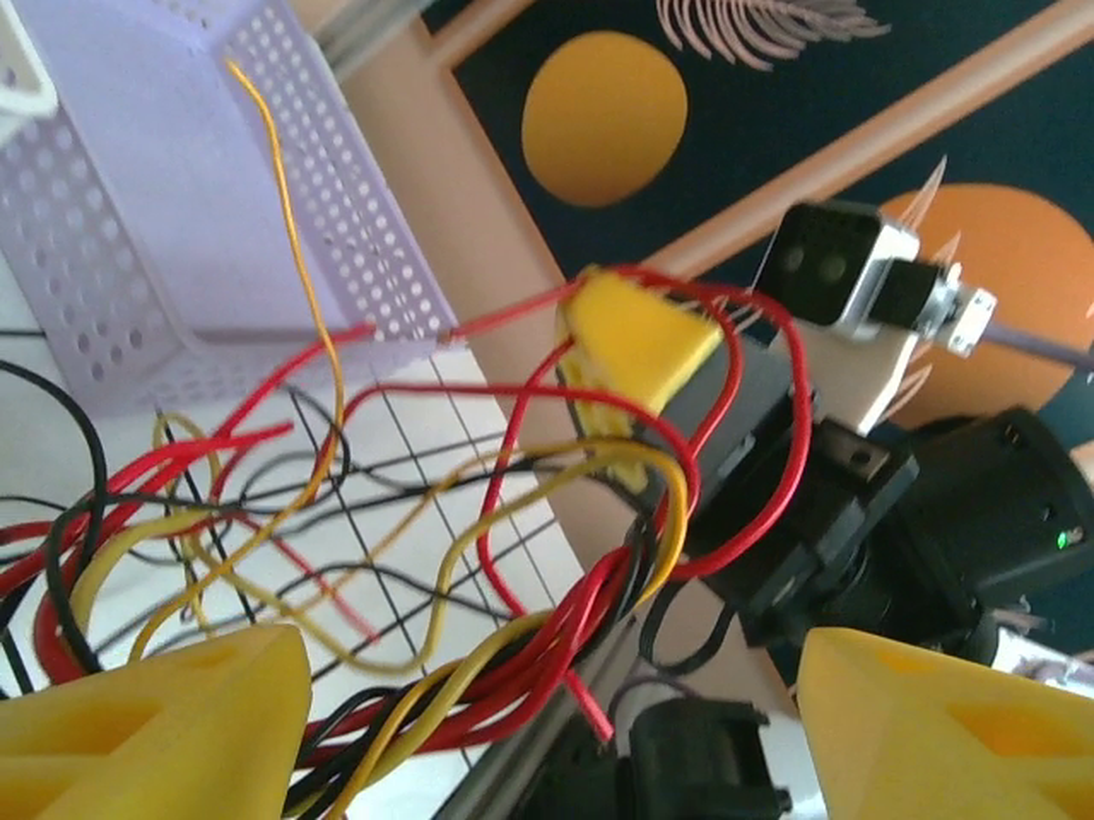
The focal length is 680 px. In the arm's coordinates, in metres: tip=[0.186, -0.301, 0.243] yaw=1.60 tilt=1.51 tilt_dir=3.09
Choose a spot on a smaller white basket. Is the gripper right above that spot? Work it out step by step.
Smaller white basket: pixel (28, 94)
Spot straight below the gripper: below the picture
Offset right in the picture ≈ -0.153 m
Offset up in the picture ≈ 0.220 m
Picture right, in the arm's axes = (cos(yaw), sin(yaw)) = (cos(1.60), sin(1.60)) = (-0.029, 1.000)
Picture up, in the arm's axes = (-sin(yaw), cos(yaw)) = (-1.000, -0.029)
Move = offset right × picture right + offset up × picture up = -0.153 × (-0.029, 1.000) + 0.220 × (-1.000, -0.029) = (-0.216, -0.159) m
Target = tip + move = (0.186, -0.301) + (-0.216, -0.159) = (-0.030, -0.460) m
Distance to move = √((-0.216)² + (-0.159)²) = 0.268 m
Lined up (within 0.02 m)? 0.268 ≥ 0.02, so no
